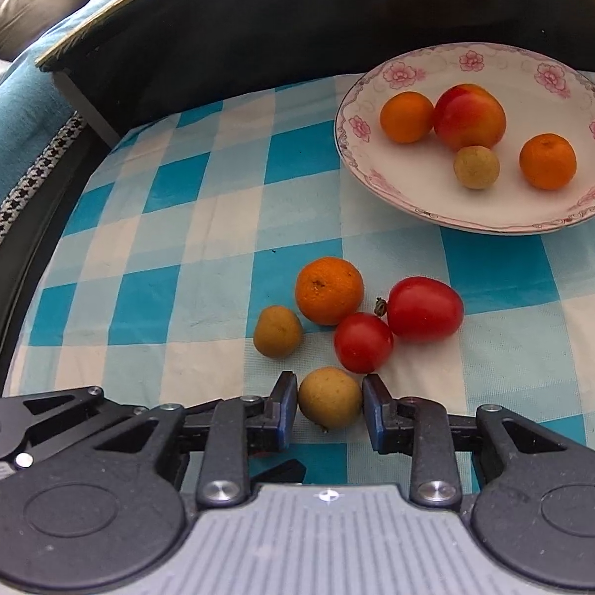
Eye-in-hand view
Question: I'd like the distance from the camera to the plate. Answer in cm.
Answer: 18.0

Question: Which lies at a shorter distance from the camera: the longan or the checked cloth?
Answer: longan

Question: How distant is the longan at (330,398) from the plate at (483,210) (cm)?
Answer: 12.7

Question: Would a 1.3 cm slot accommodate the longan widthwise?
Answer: No

